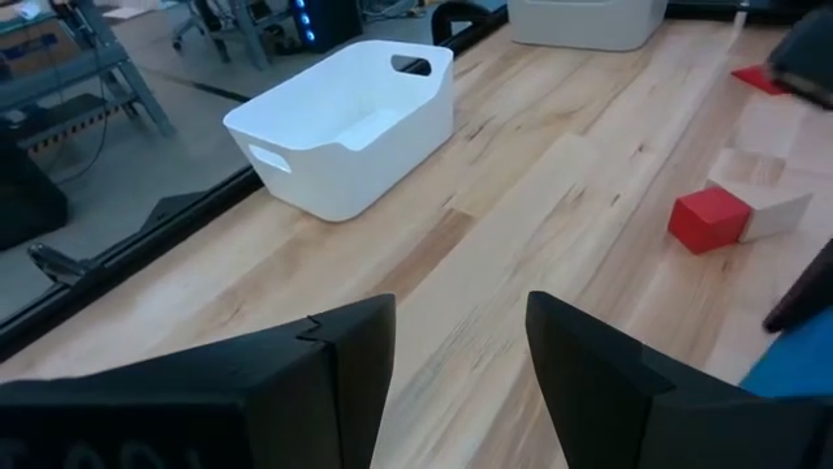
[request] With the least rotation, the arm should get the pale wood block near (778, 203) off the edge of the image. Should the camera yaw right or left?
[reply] left
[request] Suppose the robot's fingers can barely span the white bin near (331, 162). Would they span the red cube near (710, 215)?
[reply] yes
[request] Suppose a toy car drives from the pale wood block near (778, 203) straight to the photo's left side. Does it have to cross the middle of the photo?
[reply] yes
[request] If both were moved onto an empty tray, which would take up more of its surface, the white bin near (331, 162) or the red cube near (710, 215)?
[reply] the white bin
